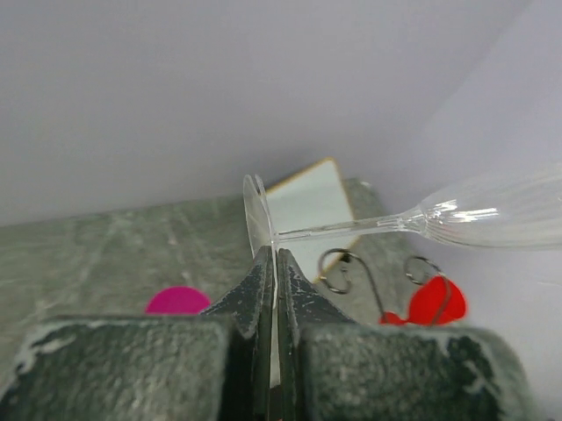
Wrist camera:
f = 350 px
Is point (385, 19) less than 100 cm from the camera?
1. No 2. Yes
2
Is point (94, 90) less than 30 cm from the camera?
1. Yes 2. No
2
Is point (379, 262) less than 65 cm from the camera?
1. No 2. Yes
1
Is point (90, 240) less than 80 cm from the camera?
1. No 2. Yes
2
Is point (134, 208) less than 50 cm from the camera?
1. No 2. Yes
1
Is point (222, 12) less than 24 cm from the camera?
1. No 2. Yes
1
